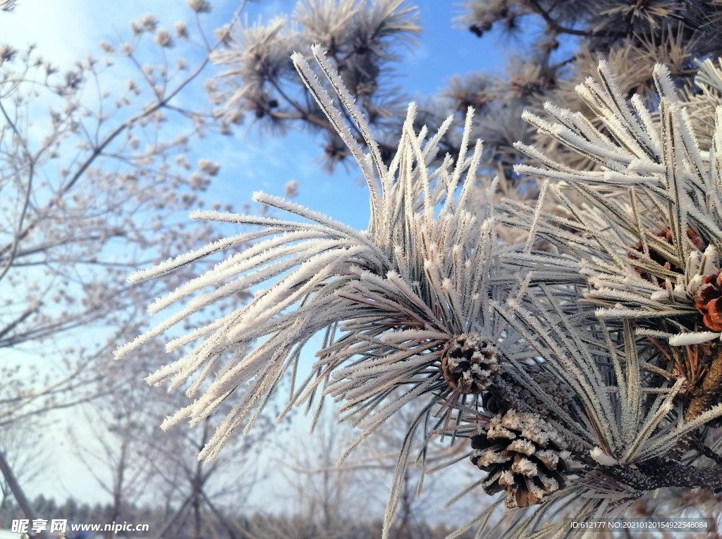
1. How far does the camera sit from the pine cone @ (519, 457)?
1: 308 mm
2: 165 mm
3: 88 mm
1: 308 mm
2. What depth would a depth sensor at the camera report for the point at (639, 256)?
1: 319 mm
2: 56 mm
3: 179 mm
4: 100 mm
1: 319 mm
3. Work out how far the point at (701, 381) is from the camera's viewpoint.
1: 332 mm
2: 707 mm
1: 332 mm
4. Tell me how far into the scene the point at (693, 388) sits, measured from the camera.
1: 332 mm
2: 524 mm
1: 332 mm
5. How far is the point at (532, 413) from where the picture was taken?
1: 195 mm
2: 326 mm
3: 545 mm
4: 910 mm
2: 326 mm
